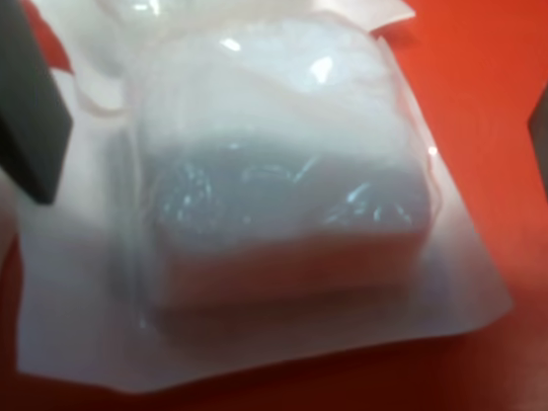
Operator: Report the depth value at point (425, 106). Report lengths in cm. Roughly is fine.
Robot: 15 cm
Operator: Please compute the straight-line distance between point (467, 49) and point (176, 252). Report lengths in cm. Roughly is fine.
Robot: 10 cm
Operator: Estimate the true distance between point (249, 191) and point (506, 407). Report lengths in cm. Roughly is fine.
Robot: 6 cm
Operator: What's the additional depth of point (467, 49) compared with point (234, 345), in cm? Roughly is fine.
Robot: 5 cm
